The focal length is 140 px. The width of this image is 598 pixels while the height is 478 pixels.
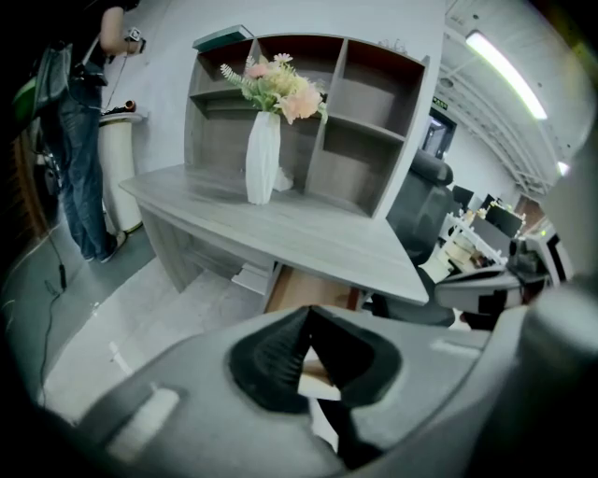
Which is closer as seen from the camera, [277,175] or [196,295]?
[277,175]

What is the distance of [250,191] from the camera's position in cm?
32.9

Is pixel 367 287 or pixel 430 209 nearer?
pixel 367 287

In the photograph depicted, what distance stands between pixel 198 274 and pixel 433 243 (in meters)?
1.725

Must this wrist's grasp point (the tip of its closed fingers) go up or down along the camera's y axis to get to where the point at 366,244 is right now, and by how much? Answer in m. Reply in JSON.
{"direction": "up", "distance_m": 0.037}

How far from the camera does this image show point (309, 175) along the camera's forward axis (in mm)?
471

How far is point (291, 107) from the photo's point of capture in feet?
0.662

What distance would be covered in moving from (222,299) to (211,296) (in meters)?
0.083

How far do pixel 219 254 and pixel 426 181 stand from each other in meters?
1.400

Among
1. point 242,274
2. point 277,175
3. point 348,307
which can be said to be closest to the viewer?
point 348,307

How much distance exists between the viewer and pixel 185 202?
0.962ft

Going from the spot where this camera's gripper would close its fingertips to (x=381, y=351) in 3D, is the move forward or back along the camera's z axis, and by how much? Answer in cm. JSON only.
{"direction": "back", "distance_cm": 6.9}

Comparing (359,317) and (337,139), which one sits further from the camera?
(337,139)

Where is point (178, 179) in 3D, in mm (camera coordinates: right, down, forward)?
(-466, -215, 402)

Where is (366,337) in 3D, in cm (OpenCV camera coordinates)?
(2.8, 4.5, 5.2)

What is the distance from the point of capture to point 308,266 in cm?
21.8

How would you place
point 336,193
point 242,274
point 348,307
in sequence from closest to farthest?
1. point 348,307
2. point 336,193
3. point 242,274

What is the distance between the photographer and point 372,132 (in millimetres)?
383

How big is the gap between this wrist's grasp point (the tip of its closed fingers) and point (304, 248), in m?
0.148

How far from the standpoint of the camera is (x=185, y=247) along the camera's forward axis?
73.1 cm

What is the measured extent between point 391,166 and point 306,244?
16.66 inches

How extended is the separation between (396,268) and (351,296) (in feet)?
0.431

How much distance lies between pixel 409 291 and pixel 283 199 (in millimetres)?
404

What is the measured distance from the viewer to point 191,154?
0.571 metres

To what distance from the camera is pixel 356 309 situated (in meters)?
0.300

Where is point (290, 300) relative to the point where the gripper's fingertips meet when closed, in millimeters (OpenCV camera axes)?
(-41, 98, 210)

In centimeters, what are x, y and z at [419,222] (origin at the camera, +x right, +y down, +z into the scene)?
(75.6, -9.6, 77.2)
